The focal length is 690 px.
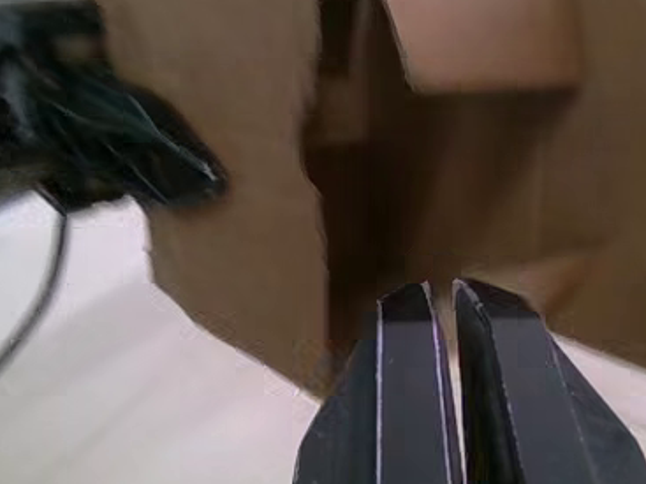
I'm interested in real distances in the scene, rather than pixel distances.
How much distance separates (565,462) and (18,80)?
176 mm

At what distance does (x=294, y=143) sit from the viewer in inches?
4.62

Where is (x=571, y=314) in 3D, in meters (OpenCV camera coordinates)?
(0.047, 0.014, 0.126)

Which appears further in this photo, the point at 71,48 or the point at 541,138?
the point at 71,48

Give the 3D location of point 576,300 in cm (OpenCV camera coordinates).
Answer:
(4.7, 1.1, 12.4)

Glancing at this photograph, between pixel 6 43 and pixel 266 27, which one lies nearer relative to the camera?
pixel 266 27

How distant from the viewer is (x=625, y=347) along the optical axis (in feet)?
0.393

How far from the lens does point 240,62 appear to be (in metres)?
0.126

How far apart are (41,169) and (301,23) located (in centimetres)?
11.5

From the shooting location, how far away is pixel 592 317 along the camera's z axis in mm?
123

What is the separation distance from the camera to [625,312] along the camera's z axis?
119 mm

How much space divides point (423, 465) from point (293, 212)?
0.225 ft

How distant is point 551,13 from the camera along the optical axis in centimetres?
11.4

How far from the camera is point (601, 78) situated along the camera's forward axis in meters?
0.116

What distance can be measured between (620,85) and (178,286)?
0.111m

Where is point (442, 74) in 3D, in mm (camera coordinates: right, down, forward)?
(18, -25, 103)

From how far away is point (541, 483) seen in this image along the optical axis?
5.8 centimetres

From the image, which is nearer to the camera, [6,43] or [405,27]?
[405,27]

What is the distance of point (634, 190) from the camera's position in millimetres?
115

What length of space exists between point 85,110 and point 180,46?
0.127ft
